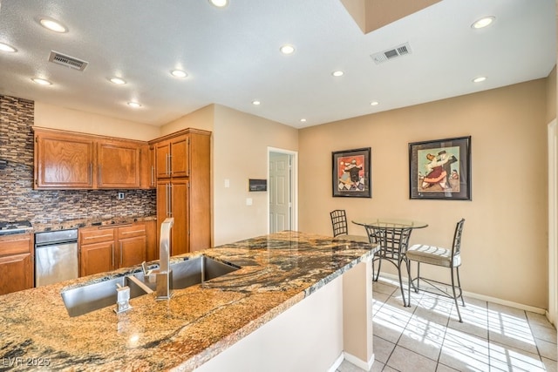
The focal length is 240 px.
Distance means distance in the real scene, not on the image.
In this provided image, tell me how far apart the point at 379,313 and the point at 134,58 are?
361 centimetres

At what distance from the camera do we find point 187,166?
326cm

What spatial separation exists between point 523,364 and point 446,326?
579 millimetres

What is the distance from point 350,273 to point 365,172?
248 centimetres

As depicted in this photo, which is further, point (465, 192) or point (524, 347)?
point (465, 192)

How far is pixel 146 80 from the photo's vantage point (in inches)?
107

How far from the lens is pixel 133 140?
3.99m

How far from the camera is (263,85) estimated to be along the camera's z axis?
2875 millimetres

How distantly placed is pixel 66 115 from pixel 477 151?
573cm

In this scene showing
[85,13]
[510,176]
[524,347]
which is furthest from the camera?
[510,176]

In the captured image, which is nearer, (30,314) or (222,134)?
(30,314)

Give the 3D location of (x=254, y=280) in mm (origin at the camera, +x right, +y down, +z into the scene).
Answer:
(-125, 479, 1230)

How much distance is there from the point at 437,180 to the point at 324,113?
1.92 meters

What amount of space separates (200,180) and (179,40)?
1.76 m

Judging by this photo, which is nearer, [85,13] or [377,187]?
[85,13]

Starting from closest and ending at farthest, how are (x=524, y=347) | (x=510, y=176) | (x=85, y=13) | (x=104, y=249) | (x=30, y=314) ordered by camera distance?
(x=30, y=314)
(x=85, y=13)
(x=524, y=347)
(x=510, y=176)
(x=104, y=249)

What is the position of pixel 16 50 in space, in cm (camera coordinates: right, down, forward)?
(-226, -117, 210)

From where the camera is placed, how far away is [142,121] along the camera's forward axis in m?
4.33

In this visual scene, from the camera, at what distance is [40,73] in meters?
2.54

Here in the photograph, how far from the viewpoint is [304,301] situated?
1.53 metres

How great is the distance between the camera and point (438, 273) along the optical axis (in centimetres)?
338

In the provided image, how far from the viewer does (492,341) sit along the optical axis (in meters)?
2.23

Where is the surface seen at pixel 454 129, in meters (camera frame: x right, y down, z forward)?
(2.34, -0.75, 3.25)
